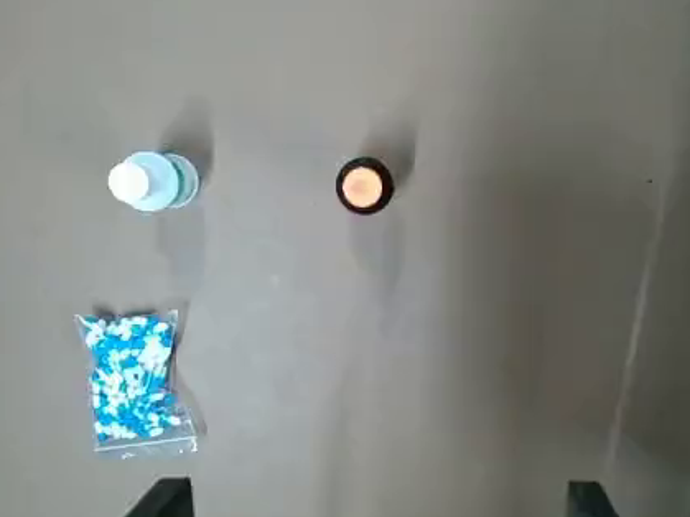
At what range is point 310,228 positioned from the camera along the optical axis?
0.575 metres

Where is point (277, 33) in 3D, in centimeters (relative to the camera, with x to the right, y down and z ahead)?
(-5.5, -19.0, 55.6)

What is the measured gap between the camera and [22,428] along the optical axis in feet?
2.033

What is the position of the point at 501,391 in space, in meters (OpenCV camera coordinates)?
(0.147, 0.124, 0.582)

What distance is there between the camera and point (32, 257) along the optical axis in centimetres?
59.7

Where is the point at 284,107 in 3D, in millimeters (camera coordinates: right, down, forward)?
(-50, -129, 564)

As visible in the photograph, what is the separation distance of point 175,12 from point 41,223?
21.7 cm

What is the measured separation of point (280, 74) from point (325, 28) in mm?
54

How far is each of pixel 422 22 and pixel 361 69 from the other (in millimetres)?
65

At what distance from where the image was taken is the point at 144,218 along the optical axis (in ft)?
1.921

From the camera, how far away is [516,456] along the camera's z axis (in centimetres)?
58.9

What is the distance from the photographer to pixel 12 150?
586 millimetres

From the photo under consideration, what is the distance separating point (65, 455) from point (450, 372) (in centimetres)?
36.8

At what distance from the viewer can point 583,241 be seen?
1.830 ft

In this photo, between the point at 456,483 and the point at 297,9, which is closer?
the point at 297,9

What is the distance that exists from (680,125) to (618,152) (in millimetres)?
60

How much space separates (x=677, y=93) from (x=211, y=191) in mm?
418

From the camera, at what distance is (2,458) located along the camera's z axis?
0.625 meters

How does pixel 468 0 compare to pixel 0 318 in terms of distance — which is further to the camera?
pixel 0 318

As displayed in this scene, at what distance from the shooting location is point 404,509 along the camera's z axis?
0.604 m
